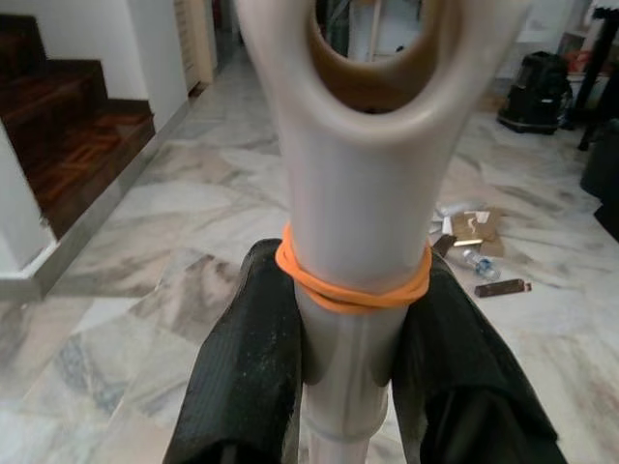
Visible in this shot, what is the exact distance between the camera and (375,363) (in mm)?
76

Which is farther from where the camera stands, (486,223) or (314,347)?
(486,223)

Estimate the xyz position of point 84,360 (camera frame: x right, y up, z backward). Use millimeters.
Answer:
(-548, -312, -947)

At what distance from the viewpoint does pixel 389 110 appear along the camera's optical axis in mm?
77

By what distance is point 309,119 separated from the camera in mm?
72

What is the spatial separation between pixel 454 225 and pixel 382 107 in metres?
1.38

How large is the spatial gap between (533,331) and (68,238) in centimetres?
137.1

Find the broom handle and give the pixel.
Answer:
[360, 243]

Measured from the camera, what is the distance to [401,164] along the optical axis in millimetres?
76

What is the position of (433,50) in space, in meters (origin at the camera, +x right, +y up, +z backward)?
(0.021, 0.032, -0.069)

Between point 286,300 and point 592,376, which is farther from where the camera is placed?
point 592,376

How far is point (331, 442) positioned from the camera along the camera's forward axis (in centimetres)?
9.7

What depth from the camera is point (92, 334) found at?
1006mm

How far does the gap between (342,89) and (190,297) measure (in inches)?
44.29

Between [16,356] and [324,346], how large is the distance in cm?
117.2

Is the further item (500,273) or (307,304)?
(500,273)

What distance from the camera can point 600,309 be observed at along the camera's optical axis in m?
1.13

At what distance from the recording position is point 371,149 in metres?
0.07
